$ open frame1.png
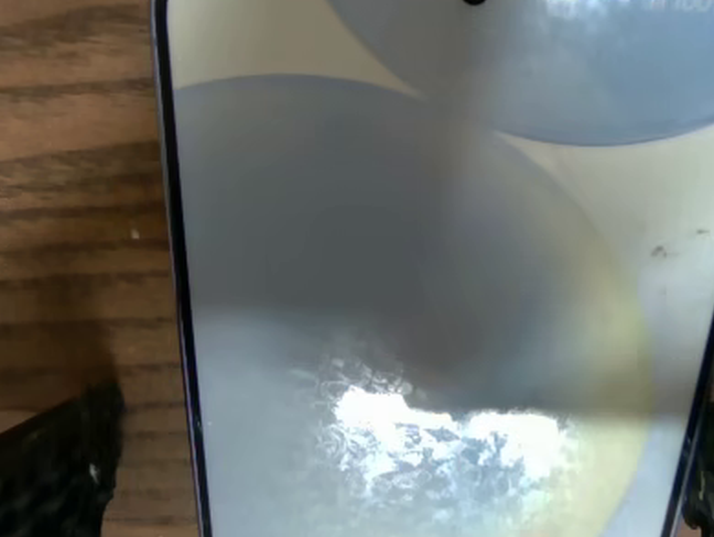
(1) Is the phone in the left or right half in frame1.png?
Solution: Right.
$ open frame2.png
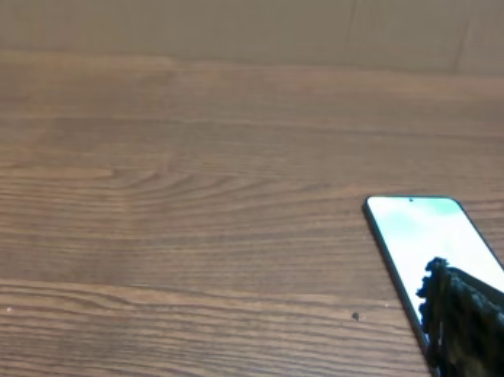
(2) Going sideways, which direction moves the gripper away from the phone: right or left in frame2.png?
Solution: Left.
